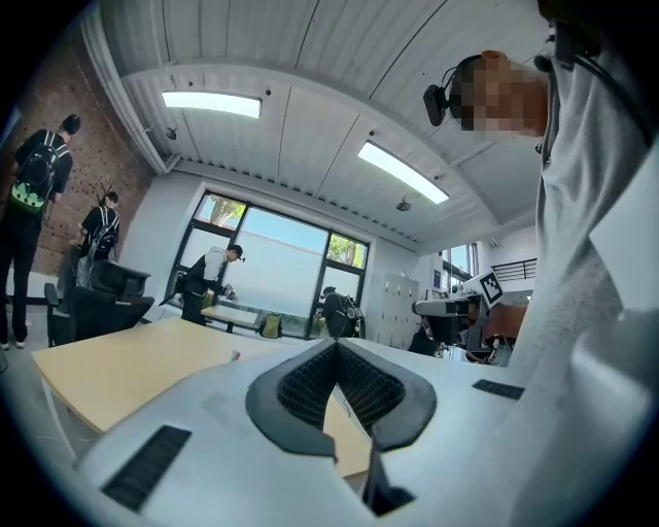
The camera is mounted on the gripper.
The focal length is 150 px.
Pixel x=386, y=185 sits 2.1m from the camera.
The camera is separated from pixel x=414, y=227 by 3.0m.
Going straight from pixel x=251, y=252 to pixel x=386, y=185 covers 2.5m.
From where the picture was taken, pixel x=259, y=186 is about 2.4m away.
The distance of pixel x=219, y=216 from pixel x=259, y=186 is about 1.0m.
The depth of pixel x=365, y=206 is 2.7m.
